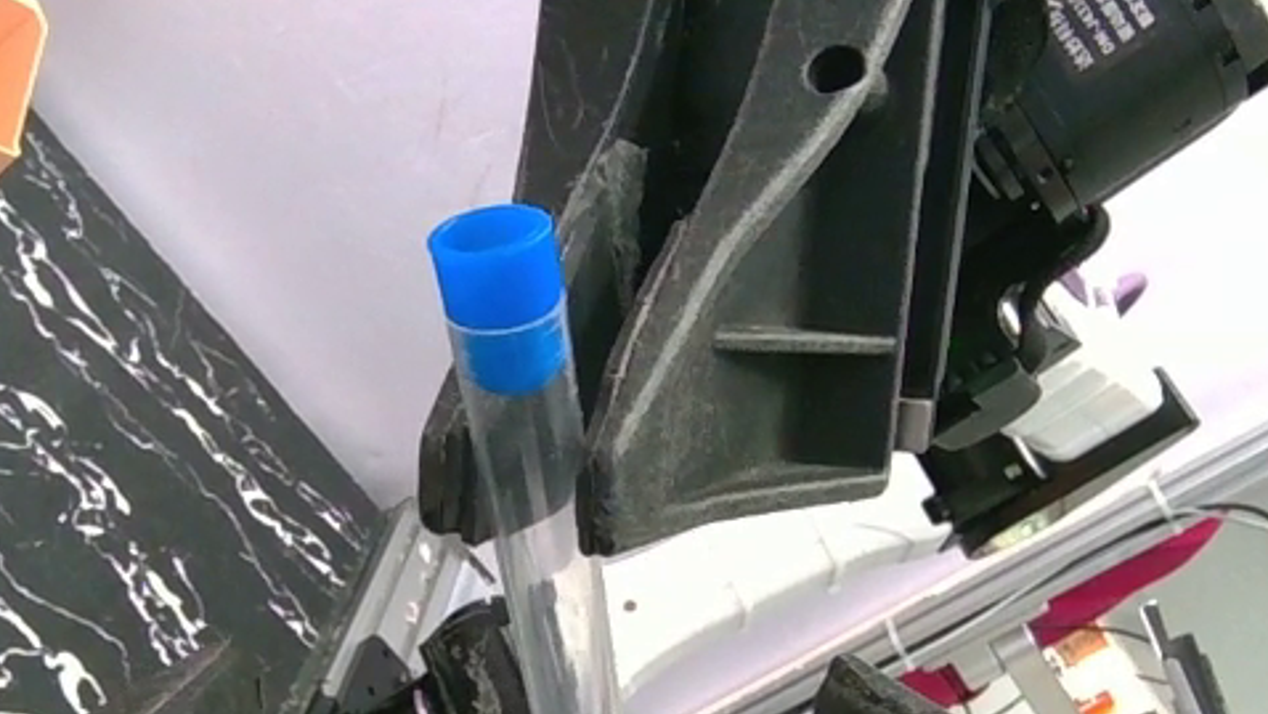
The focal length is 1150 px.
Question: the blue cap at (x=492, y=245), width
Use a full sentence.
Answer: From the image, the width of the blue cap at (x=492, y=245) is estimated at 0.5 inches.

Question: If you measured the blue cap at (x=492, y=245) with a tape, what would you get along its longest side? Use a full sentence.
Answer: The estimated length of the blue cap at (x=492, y=245) is 0.7 inches.

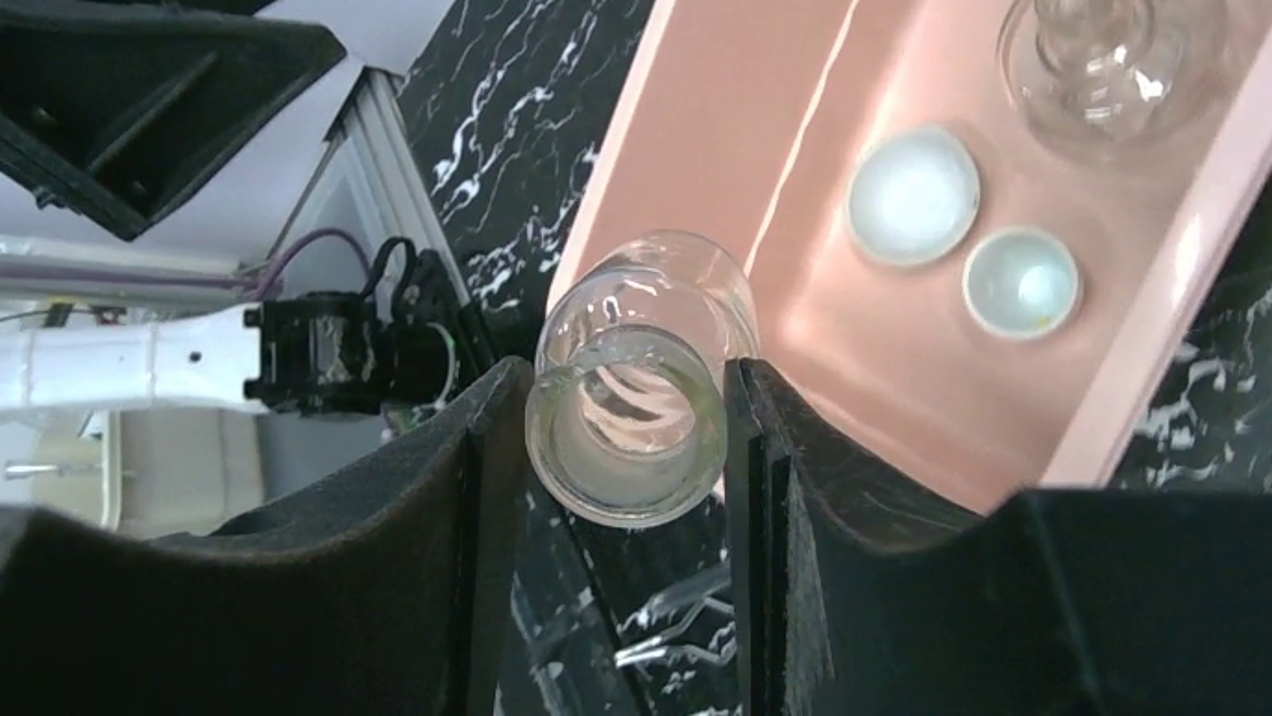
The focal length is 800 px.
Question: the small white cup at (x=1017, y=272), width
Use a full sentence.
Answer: From the image, the width of the small white cup at (x=1017, y=272) is estimated at 1.8 inches.

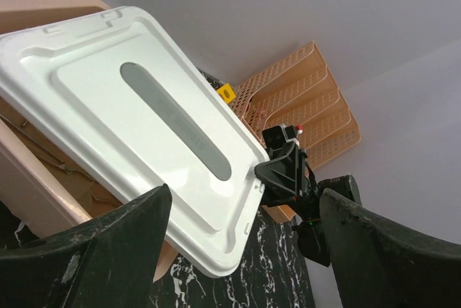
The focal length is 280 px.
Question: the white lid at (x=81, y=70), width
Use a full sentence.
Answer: From the image, the width of the white lid at (x=81, y=70) is estimated at 11.0 inches.

